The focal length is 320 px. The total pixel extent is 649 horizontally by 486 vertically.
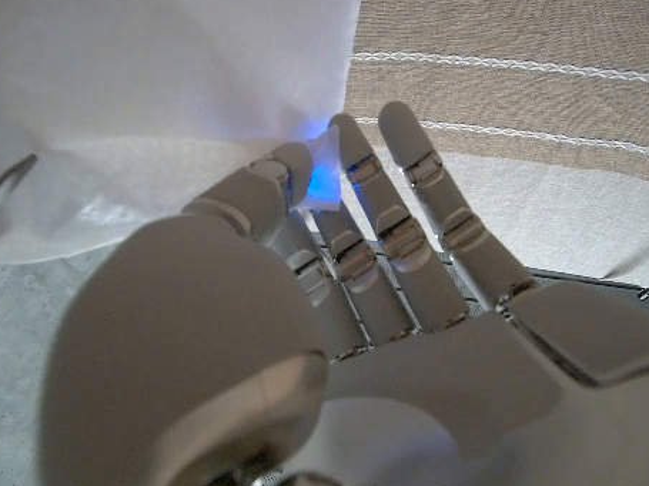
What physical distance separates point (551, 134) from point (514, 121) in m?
0.075

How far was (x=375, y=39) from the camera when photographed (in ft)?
1.737

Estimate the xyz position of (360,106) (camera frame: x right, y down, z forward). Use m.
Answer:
(0.073, -0.242, 0.618)

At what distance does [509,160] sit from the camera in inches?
24.04

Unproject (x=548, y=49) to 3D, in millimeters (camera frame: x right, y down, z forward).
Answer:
(352, -279, 470)

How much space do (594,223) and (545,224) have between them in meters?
0.098

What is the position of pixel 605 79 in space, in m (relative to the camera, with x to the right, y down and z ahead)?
(0.454, -0.243, 0.472)

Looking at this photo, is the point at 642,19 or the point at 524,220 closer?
the point at 642,19

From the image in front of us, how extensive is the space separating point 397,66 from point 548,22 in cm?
23.1

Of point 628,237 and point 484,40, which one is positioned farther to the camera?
point 628,237

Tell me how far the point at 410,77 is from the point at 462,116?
4.75 inches

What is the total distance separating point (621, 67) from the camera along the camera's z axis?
457 mm

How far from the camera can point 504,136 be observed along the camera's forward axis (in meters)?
0.580

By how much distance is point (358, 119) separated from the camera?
63.9 cm

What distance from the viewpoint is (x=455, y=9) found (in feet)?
1.550

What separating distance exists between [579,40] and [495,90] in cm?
12.6

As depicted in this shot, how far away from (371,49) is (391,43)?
0.113 feet

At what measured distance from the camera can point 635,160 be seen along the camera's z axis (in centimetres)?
54.1

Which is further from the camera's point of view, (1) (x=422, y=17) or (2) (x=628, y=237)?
(2) (x=628, y=237)

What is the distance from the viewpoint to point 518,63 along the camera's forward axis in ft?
1.624

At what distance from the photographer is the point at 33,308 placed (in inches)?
35.43
